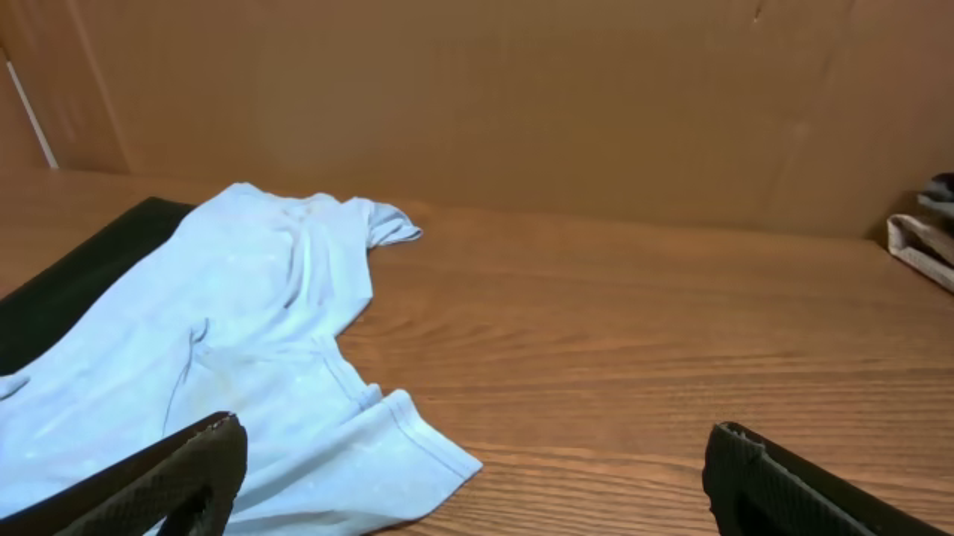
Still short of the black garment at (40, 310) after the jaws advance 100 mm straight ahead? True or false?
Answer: true
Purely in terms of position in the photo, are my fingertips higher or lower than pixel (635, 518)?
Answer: higher
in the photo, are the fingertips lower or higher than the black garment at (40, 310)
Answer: lower
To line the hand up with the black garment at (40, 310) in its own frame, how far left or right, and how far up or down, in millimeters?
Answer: left: 321 mm, down: 110 mm
